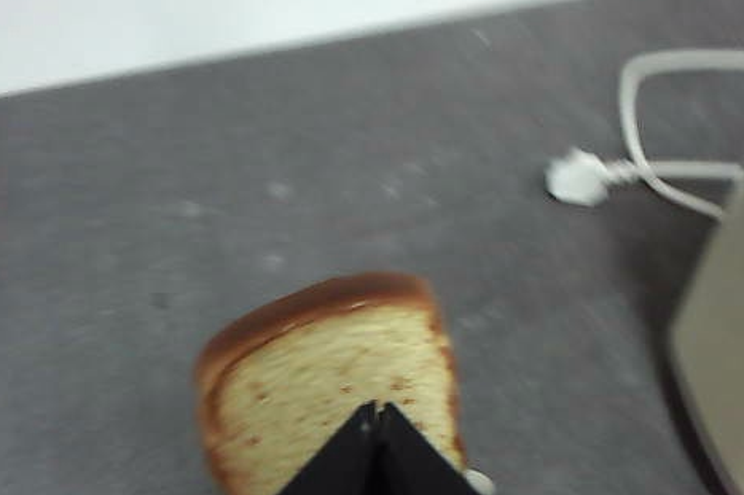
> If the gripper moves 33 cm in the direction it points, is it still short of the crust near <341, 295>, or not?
No.
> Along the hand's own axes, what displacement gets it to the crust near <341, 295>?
Left: 1.4 cm, down: 3.0 cm, forward: 15.1 cm.
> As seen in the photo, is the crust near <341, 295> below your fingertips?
No.
